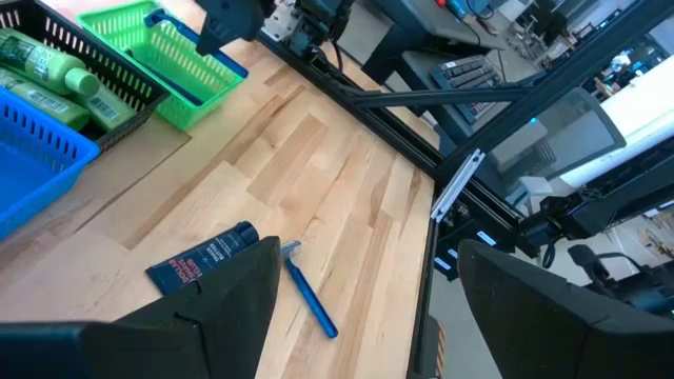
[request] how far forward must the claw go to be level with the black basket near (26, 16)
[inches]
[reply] The black basket near (26, 16) is 10.7in ahead.
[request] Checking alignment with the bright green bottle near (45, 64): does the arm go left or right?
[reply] I'd say left.
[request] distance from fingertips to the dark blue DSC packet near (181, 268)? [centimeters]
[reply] It measures 26.2cm.
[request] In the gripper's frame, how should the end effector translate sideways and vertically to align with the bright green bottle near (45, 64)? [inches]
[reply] Move 10.8in left and 2.3in up.
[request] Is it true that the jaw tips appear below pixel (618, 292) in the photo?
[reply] No.
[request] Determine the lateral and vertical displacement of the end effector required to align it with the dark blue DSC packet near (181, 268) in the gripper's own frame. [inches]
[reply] Shift 6.2in left and 4.7in down.
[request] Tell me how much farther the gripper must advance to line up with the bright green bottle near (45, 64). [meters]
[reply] 0.227m.
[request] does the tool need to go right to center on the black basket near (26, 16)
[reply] no
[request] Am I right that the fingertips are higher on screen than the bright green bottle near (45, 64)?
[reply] No.
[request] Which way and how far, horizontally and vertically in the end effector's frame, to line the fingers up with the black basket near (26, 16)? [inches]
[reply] You'd move 12.5in left and 4.1in up.
